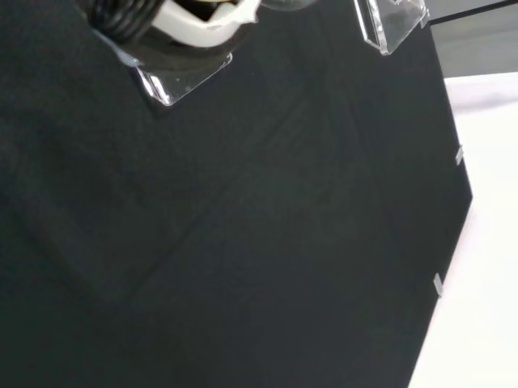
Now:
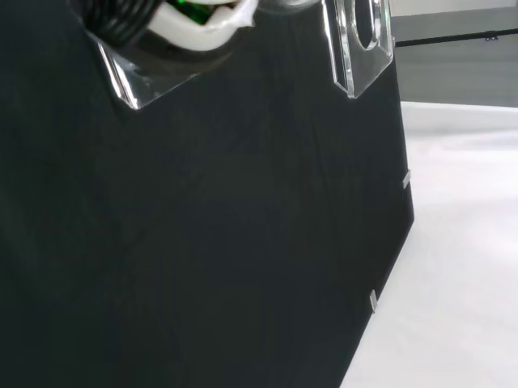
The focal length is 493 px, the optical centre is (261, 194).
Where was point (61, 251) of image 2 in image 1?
[111, 252]
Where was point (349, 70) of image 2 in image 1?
[379, 28]
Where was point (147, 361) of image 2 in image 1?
[210, 358]
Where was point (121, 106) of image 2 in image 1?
[155, 104]
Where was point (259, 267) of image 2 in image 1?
[312, 256]
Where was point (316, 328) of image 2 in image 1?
[381, 316]
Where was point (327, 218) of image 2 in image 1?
[378, 202]
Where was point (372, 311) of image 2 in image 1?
[438, 296]
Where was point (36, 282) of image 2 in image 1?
[90, 284]
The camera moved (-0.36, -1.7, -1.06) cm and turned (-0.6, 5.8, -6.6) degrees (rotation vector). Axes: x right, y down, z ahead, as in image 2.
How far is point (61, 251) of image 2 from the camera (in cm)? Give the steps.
Match in image 1: (111, 252)
Lens distortion: small
Without the rotation = (111, 252) rotated by (0.6, -5.8, 6.6) degrees = (49, 228)
Shift in y = 228 − 251 = -23 px
Pixels from centre = 228 − 194 = 34 px
Depth = (focal length × move down − pixels from centre × move ahead) ÷ shift = (493 × (-1.7) − 34 × (-1.06)) ÷ (-23) = (-838.1 − (-36.04)) ÷ (-23) = -802.06 ÷ (-23) = 34.9 cm
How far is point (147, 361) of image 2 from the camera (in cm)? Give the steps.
Match in image 1: (210, 358)
Lens distortion: small
Without the rotation = (210, 358) rotated by (0.6, -5.8, 6.6) degrees = (141, 345)
Shift in y = 345 − 361 = -16 px
Pixels from centre = 345 − 194 = 151 px
Depth = (focal length × move down − pixels from centre × move ahead) ÷ shift = (493 × (-1.7) − 151 × (-1.06)) ÷ (-16) = (-838.1 − (-160.06)) ÷ (-16) = -678.04 ÷ (-16) = 42.4 cm
